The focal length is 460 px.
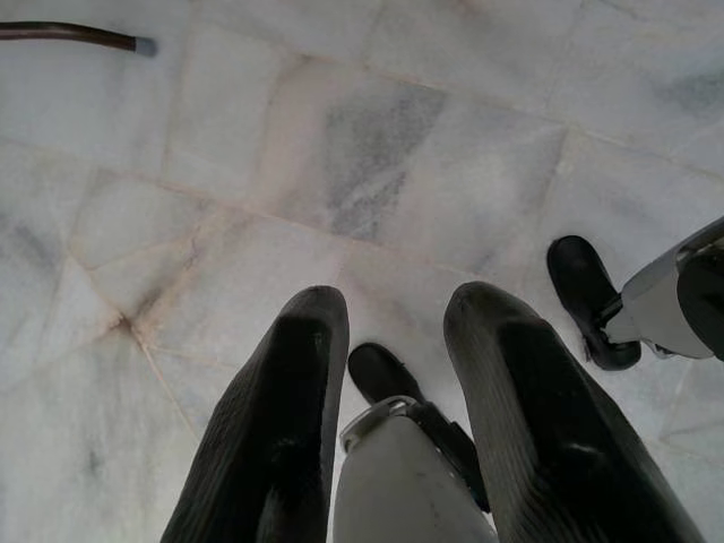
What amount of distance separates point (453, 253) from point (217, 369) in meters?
0.391

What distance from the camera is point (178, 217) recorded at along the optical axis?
2.329 ft

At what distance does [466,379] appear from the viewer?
3.51 inches

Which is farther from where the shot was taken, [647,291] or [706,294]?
[647,291]

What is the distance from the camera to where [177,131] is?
71.7 cm

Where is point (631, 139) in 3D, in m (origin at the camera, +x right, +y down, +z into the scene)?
(0.387, -0.193, 0.664)

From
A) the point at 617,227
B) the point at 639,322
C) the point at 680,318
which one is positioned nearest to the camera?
the point at 680,318

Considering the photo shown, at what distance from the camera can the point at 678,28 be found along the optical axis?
666 mm

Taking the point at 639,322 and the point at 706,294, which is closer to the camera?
the point at 706,294

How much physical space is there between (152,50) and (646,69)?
751 millimetres

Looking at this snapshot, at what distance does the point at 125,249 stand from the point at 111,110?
22.5cm

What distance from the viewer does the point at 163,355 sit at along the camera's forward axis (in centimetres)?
70.3

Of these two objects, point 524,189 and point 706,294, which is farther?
point 524,189

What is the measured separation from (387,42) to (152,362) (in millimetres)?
603

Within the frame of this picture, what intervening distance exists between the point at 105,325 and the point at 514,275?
62.3 cm

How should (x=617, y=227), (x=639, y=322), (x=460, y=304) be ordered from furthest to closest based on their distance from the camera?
1. (x=617, y=227)
2. (x=639, y=322)
3. (x=460, y=304)

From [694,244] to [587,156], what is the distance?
0.363 metres

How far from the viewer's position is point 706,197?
0.656 m

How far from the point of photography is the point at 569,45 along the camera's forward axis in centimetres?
67.4

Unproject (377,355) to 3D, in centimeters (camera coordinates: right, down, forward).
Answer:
(1.8, 11.9, 66.0)

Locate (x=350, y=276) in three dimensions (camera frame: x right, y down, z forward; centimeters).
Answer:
(-2.2, 0.6, 68.3)

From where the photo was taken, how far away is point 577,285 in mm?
636

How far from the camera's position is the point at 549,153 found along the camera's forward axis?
2.197ft
